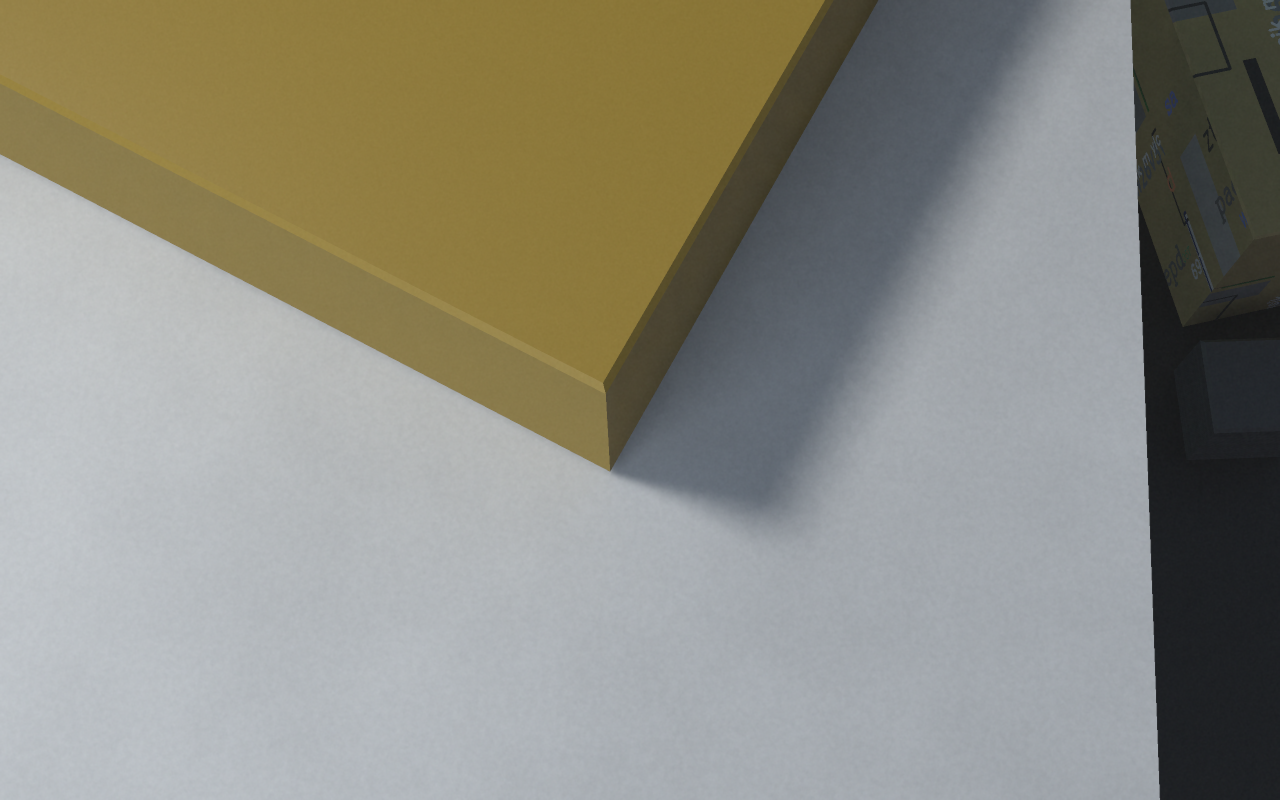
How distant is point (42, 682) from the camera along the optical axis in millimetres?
220

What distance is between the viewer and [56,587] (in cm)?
22.4

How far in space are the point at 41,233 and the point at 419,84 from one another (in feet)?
0.213

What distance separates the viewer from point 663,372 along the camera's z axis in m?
0.230

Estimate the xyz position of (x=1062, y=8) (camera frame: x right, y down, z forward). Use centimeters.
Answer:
(6.1, -5.7, 25.1)

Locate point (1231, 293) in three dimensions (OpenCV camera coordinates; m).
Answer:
(0.215, -0.039, 0.631)

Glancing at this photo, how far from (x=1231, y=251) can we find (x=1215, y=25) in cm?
8.0

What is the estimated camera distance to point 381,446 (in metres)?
0.230

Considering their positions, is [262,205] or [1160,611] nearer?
[262,205]

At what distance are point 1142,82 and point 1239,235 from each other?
0.084 metres

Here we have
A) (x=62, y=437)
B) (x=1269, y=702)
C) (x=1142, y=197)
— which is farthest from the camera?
(x=1142, y=197)

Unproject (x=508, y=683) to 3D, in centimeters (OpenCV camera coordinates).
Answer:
(-1.7, 3.6, 22.0)

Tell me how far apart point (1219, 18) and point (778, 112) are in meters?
0.444

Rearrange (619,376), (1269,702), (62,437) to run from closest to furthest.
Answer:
(619,376)
(62,437)
(1269,702)

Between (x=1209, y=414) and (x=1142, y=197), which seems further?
(x=1142, y=197)

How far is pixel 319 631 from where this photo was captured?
0.222 metres

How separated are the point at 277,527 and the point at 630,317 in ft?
0.193

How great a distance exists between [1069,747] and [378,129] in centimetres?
11.4

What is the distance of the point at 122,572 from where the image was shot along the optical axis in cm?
22.4

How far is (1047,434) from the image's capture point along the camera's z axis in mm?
230

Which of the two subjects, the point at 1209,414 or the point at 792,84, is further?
the point at 1209,414

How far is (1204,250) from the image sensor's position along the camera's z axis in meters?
0.622

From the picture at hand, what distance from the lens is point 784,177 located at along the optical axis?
9.54 inches
